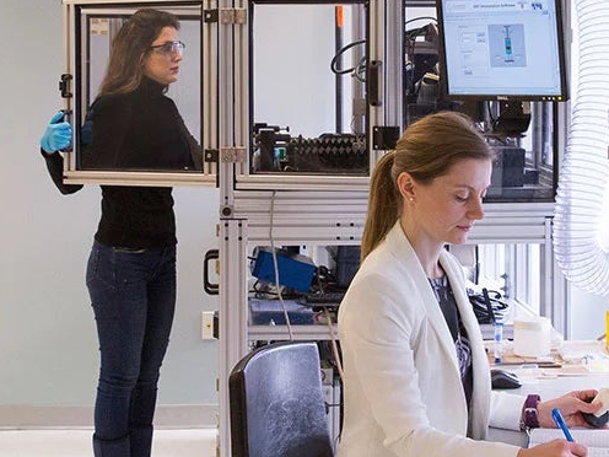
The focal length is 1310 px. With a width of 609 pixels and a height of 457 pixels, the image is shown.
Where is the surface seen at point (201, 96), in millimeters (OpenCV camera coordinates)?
(-267, -344, 3421)

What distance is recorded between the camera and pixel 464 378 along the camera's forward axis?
2.40m

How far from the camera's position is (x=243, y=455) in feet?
6.72

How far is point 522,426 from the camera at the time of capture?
241 cm

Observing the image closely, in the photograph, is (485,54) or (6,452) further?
(6,452)

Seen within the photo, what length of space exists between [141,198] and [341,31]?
3.33 ft

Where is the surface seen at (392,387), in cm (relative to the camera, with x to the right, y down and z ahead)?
(14, 25, 207)

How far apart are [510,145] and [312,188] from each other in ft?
1.95

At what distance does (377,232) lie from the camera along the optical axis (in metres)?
2.32

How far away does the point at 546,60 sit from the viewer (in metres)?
3.40

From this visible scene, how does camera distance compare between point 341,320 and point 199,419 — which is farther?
point 199,419

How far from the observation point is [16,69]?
180 inches

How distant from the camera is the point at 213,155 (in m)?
3.41

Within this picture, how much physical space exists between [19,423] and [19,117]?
110 centimetres

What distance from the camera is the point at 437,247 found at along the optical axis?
2322 mm

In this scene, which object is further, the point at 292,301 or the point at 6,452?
the point at 6,452

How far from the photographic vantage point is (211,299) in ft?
15.4

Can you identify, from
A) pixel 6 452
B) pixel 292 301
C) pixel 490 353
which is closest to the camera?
pixel 490 353

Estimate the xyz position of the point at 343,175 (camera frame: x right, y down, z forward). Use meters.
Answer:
(0.10, -0.14, 3.44)

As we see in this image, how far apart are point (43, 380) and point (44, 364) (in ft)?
0.19

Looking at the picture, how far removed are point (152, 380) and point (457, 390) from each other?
1635 mm

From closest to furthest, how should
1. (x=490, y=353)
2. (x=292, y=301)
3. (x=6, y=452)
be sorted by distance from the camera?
(x=490, y=353) < (x=292, y=301) < (x=6, y=452)

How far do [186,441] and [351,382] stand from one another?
2.52m
